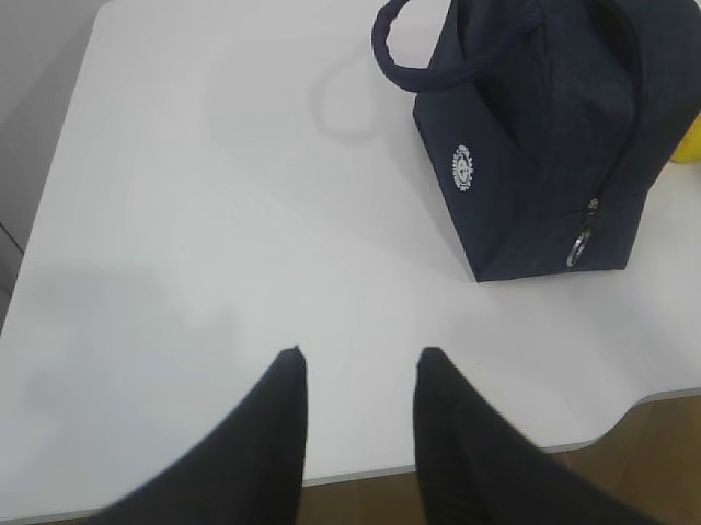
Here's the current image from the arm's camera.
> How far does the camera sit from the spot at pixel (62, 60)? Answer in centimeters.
Somewhere near 71.2 cm.
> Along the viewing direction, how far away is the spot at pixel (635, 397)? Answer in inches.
Depth: 14.6 in.
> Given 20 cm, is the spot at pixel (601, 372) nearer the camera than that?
No
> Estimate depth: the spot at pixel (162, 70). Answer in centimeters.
About 58.7 cm from the camera.
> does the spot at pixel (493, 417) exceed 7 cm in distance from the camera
Yes
